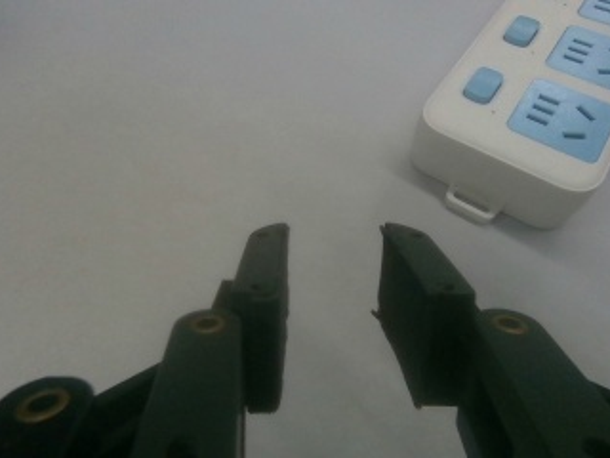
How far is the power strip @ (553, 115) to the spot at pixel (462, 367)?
13.1 centimeters

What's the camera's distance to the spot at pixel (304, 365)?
14.7 centimeters

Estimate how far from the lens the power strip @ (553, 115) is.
16.2 centimeters

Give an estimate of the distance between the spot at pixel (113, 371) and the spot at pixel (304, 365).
6.8 centimeters

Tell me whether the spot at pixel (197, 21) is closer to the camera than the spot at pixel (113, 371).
no

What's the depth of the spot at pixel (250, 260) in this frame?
8.7 centimeters

